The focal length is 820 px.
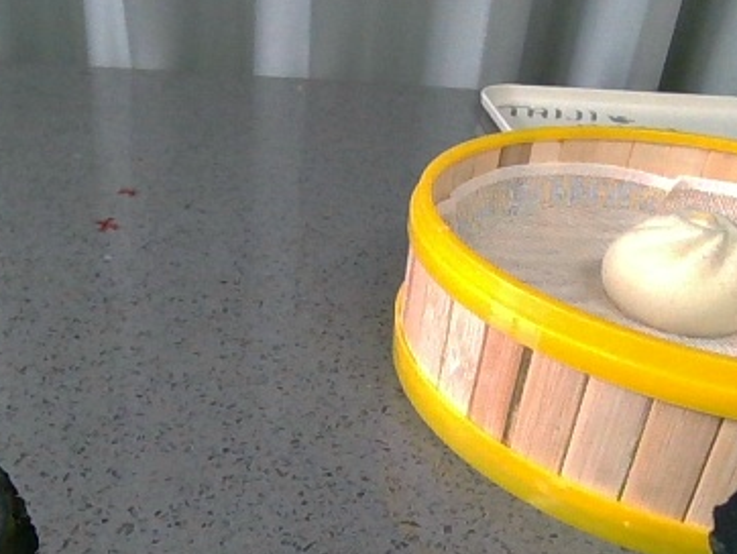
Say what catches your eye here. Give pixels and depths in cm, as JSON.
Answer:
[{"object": "bun", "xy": [689, 273], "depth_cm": 29.6}, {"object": "steamer basket", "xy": [619, 410], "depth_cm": 22.7}]

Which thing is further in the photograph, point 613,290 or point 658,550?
point 613,290

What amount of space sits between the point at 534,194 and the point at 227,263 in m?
0.148

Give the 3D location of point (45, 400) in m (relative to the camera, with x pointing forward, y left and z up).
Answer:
(0.276, 0.114, -0.043)

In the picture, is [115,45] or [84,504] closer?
[84,504]

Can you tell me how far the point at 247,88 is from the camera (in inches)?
27.42

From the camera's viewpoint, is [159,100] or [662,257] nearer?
[662,257]

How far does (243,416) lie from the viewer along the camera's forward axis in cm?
28.0

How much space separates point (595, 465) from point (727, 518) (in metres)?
0.140

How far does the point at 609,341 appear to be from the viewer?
22.3 cm

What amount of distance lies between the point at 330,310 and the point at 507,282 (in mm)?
126

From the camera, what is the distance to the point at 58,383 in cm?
28.6

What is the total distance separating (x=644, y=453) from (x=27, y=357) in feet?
0.718

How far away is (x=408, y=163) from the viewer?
543mm

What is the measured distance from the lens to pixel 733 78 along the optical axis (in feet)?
2.589

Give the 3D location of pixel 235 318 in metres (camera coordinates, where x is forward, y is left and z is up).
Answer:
(0.340, 0.056, -0.018)

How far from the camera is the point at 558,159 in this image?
40.0 cm

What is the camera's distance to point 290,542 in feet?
0.745
